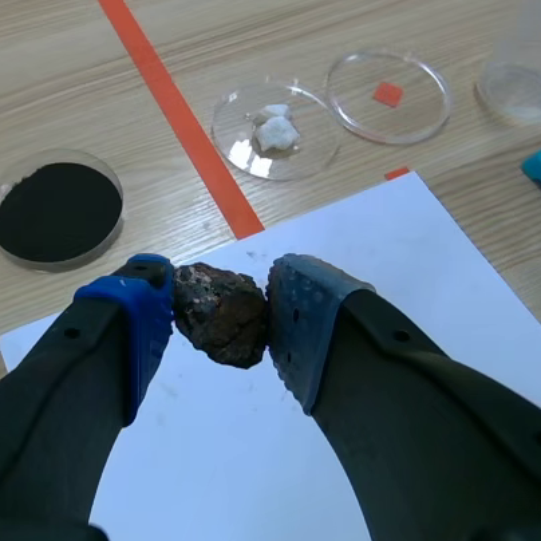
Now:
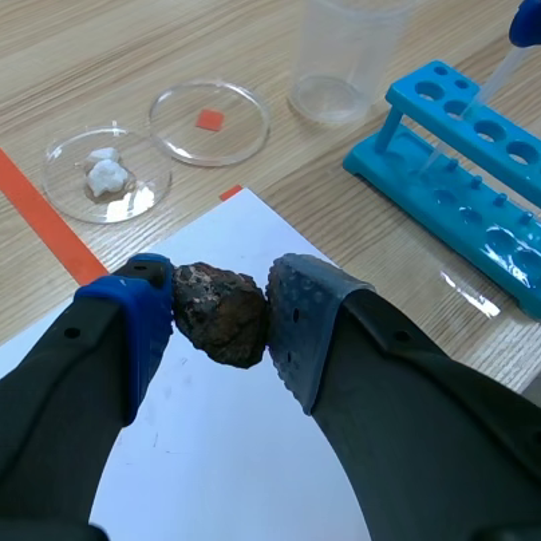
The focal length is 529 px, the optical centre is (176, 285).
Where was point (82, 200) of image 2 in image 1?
[247, 151]
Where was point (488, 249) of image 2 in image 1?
out of view
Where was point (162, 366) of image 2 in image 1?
hidden
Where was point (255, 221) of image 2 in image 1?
[417, 207]
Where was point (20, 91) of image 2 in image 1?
[202, 31]
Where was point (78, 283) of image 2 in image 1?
[233, 231]
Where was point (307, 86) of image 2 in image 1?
[503, 76]
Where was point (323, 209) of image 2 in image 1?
[491, 209]
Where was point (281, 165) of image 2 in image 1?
[455, 155]
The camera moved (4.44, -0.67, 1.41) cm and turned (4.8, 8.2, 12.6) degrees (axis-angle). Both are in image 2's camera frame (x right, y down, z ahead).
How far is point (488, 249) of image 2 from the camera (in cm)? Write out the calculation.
In image 1: out of view, so can't triangulate
Depth ≈ 33.6 cm
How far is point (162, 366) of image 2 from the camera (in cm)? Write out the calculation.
In image 1: hidden, so can't triangulate
Depth ≈ 30.4 cm
